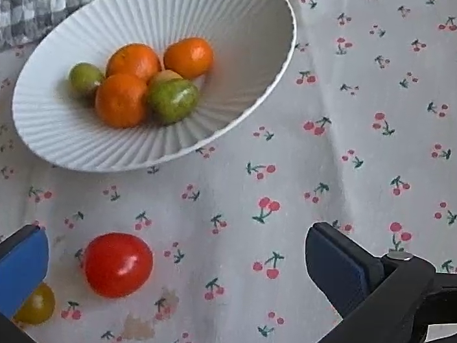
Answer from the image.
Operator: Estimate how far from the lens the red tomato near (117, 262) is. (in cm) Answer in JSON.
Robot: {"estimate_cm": 24.7}
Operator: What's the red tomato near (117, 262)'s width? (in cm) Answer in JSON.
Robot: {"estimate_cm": 3.8}
